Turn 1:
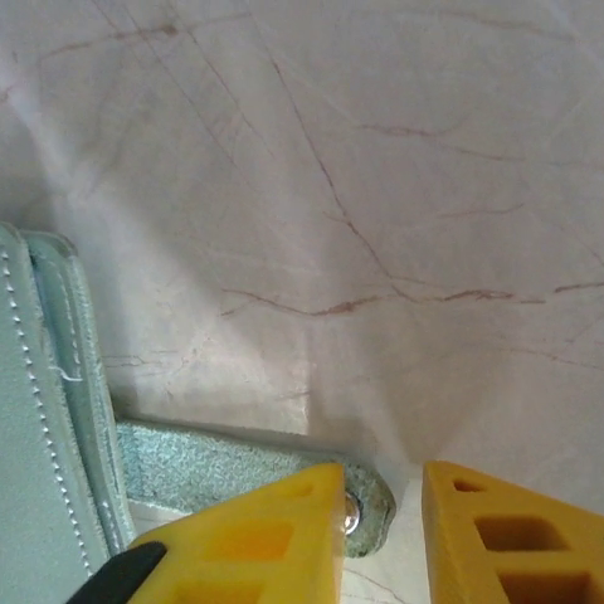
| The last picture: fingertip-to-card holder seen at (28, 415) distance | 2.8 inches. |
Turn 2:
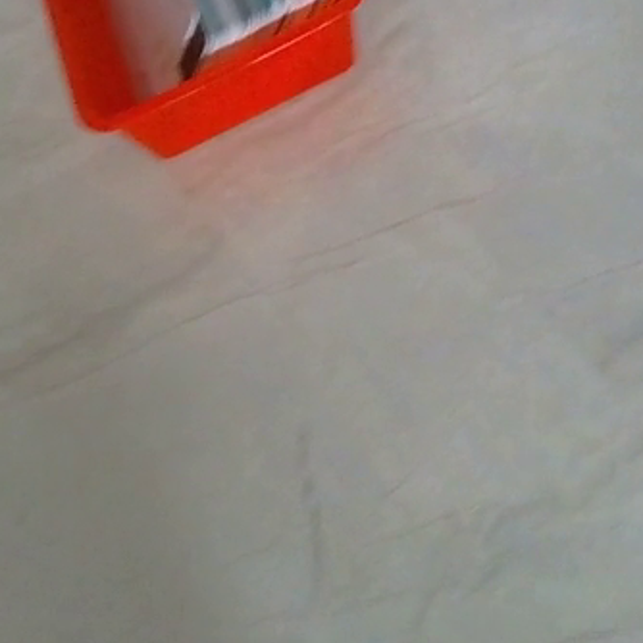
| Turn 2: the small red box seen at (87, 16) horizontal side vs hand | Left. |
